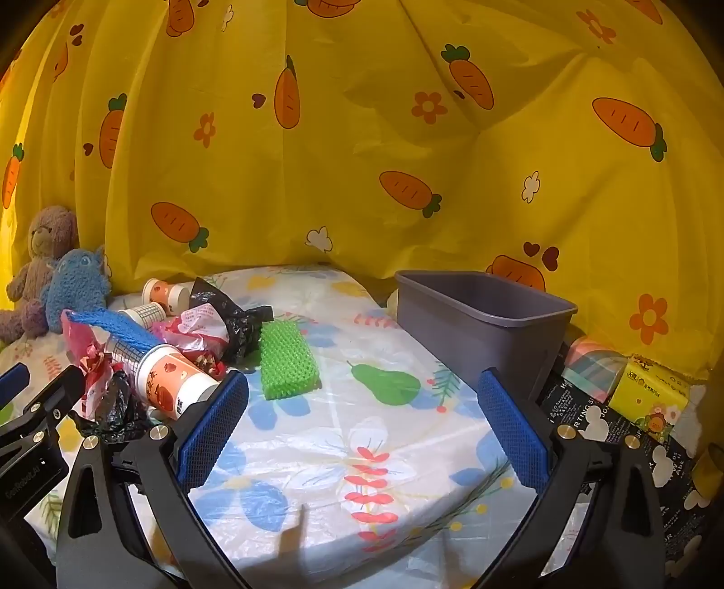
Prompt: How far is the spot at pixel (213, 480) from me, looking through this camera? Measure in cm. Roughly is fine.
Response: 17 cm.

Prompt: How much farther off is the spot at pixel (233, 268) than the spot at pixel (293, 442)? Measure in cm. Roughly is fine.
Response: 38 cm.

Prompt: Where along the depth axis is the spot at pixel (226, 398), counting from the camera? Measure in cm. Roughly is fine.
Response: 9 cm.

